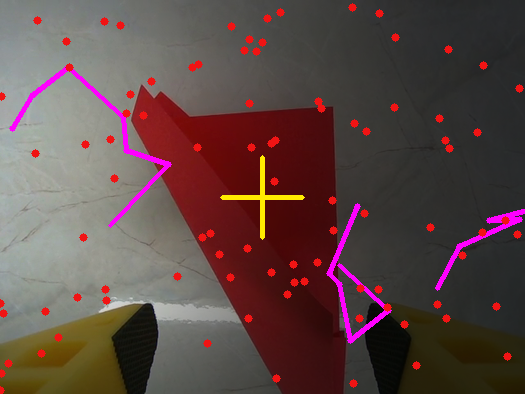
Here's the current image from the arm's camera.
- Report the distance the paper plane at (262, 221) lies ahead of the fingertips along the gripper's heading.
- 4.8 centimeters
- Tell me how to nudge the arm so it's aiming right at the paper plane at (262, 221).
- 0.1 centimeters to the right and 0.5 centimeters up
